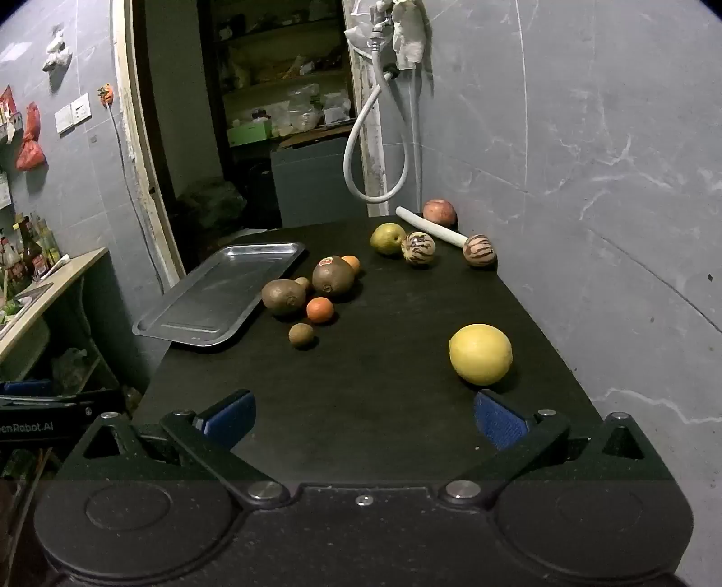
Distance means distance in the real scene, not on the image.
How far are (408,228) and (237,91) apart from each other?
1857 mm

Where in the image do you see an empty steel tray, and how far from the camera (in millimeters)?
(216, 294), 520 millimeters

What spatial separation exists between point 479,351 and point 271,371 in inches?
8.56

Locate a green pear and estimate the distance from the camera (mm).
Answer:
(387, 239), 526 mm

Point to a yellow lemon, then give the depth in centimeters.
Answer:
[480,355], 27.8 centimeters

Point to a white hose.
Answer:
[349, 156]

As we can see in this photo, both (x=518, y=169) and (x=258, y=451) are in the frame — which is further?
(x=518, y=169)

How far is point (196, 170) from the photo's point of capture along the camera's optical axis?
73.43 inches

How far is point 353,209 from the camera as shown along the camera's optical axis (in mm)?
1369

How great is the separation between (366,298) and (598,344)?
297 mm

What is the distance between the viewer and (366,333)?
0.40 m

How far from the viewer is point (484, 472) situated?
0.06 metres

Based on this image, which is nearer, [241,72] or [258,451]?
[258,451]

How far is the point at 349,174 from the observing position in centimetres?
79.8

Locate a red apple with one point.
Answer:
(440, 211)

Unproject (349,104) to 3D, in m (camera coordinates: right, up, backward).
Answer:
(-0.094, 1.277, -1.789)

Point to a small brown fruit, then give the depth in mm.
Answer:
(301, 335), 374 mm

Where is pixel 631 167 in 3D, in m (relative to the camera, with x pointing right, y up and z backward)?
(0.200, 0.109, -0.176)

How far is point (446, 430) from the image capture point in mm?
270

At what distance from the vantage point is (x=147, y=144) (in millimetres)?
825

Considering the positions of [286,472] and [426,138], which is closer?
[286,472]

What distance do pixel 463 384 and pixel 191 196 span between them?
193.5cm

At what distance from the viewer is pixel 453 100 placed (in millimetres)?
511
